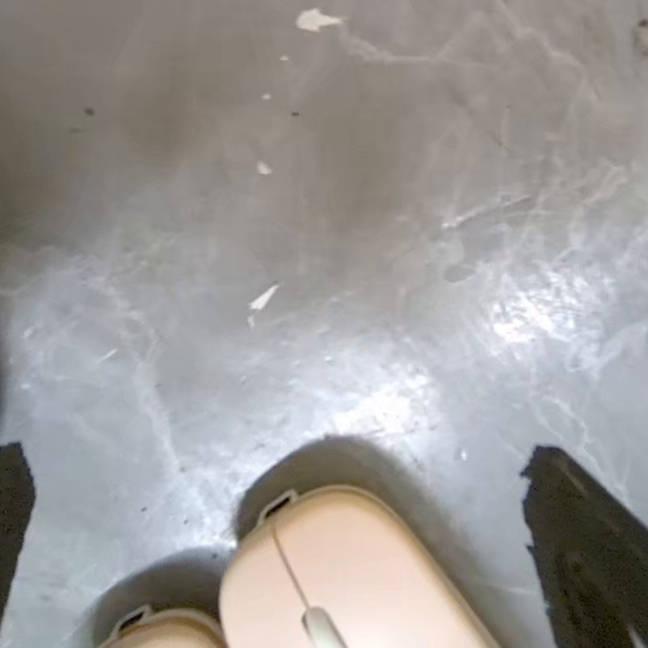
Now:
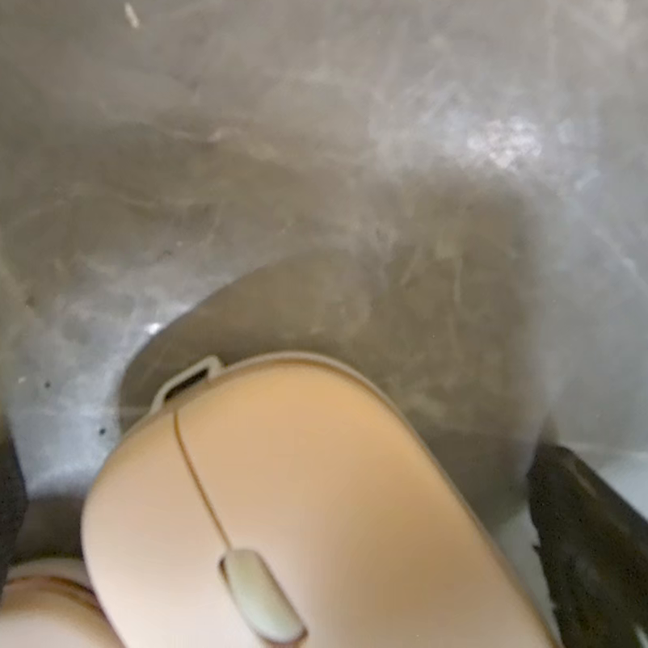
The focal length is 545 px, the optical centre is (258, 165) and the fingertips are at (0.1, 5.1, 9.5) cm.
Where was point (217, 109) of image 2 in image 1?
[291, 369]
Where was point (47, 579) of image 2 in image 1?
[184, 620]
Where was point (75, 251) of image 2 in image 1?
[210, 442]
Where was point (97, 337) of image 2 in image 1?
[218, 493]
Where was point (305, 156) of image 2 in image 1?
[338, 395]
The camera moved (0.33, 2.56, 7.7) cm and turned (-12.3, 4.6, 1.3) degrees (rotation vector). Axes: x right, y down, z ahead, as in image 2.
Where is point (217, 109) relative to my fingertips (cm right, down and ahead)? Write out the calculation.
Match in image 1: (291, 369)
Lens distortion: small, but non-square pixels can throw off triangulation
Depth ≈ 7.6 cm
Right of the camera = (x − centre x) × depth ÷ focal length = (217 − 258) × 7.6 ÷ 545 = -0.6 cm
Down from the camera = (y − centre y) × depth ÷ focal length = (109 − 165) × 7.6 ÷ 545 = -0.8 cm
From the fingertips = (right, down, depth) − fingertips = (-0.6, -0.8, 7.6) − (0.1, 5.1, 9.5) = (-0.7, -5.9, -1.9) cm
Between the fingers? no
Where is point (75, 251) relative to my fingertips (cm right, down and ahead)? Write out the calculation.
Match in image 1: (210, 442)
Lens distortion: small
Corrected for the turn = (210, 442) rotated by (12.3, -4.6, -1.3) degrees = (176, 311)
Shift in x = 176 − 75 = 101 px
Pixels from centre = 176 − 258 = -82 px
Depth = (focal length × move right − pixels from centre × move ahead) ÷ shift = (545 × 0.33 − (-82) × 7.7) ÷ 101 = (179.85 − (-631.4)) ÷ 101 = 811.25 ÷ 101 = 8.0 cm
Right of the camera = (x − centre x) × depth ÷ focal length = (75 − 258) × 8.0 ÷ 545 = -2.7 cm
Down from the camera = (y − centre y) × depth ÷ focal length = (251 − 165) × 8.0 ÷ 545 = 1.3 cm
From the fingertips = (right, down, depth) − fingertips = (-2.7, 1.3, 8.0) − (0.1, 5.1, 9.5) = (-2.8, -3.8, -1.5) cm
Between the fingers? no
